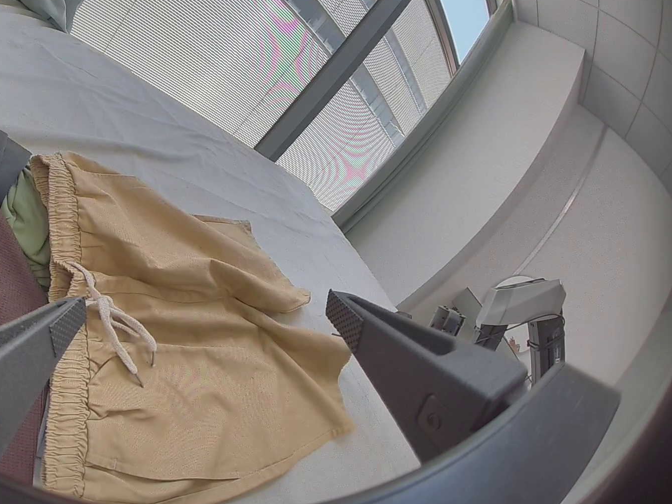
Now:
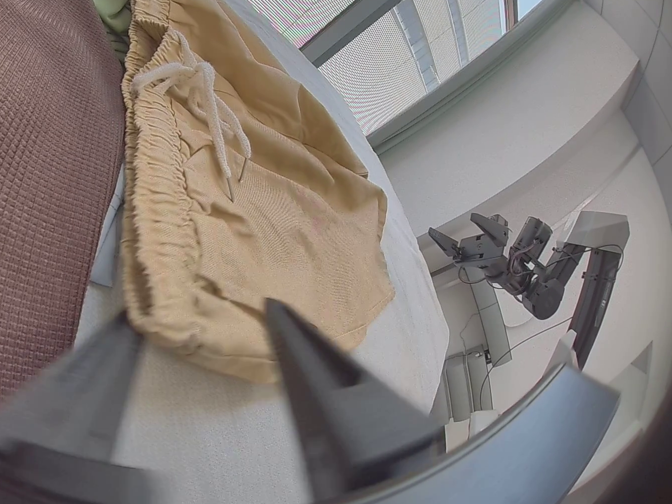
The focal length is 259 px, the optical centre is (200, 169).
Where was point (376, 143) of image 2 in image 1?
[351, 213]
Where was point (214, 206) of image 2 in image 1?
[109, 411]
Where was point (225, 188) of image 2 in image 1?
[134, 379]
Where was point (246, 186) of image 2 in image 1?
[158, 367]
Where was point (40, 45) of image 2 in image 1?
out of view
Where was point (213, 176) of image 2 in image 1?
[122, 375]
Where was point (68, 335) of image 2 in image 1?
[25, 484]
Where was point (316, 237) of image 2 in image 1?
[235, 389]
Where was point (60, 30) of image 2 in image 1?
out of view
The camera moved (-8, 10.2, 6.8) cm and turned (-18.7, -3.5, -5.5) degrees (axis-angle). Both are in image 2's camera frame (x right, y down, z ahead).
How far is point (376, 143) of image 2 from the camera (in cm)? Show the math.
In image 1: (351, 213)
Lens distortion: too large to triangulate
Depth by eye ~ 176.3 cm
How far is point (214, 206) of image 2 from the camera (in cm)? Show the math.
In image 1: (109, 411)
Lens distortion: too large to triangulate
Depth by eye ~ 13.8 cm
